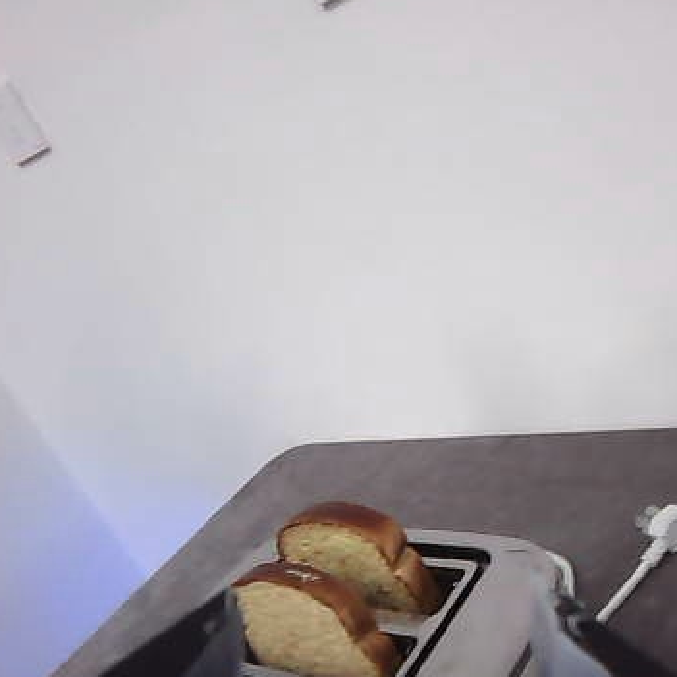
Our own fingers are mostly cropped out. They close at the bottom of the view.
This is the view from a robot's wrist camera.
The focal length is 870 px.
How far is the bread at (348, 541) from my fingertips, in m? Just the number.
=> 0.387
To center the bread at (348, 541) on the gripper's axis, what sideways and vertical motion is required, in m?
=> left by 0.026; down by 0.165
